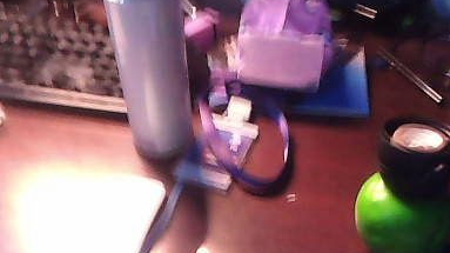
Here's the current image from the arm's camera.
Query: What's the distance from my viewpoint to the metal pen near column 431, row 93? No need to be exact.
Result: 66 cm
